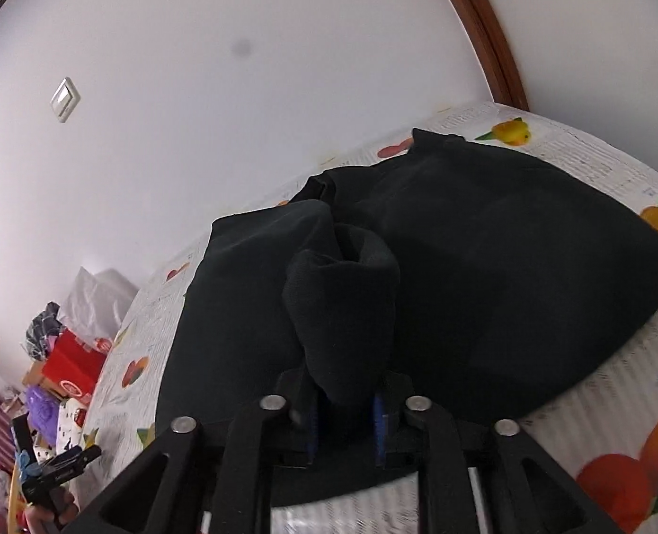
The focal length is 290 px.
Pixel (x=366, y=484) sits 10.8 cm from the camera.
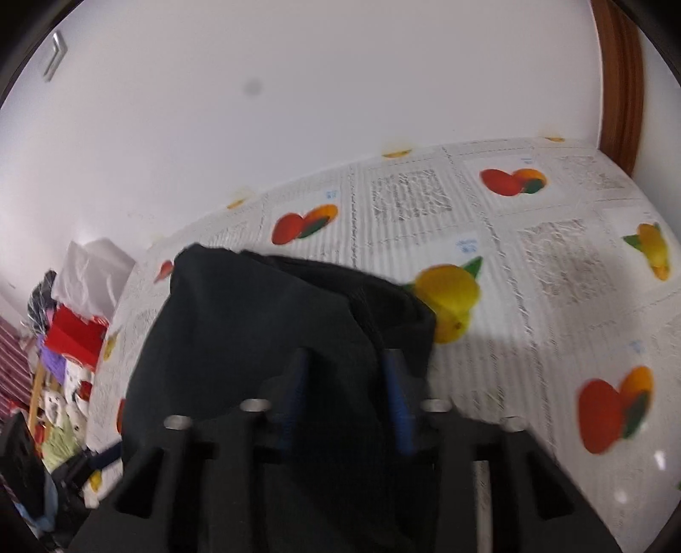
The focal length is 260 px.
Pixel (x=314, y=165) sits 34.5 cm from the camera.
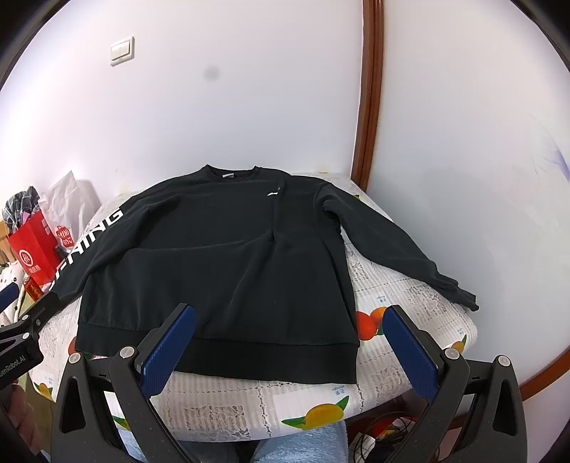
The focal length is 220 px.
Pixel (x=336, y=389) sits 23.4 cm from the camera.
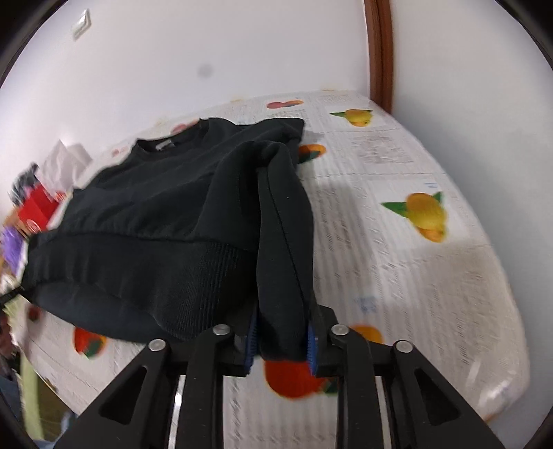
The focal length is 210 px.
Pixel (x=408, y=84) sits 33.7 cm from the camera.
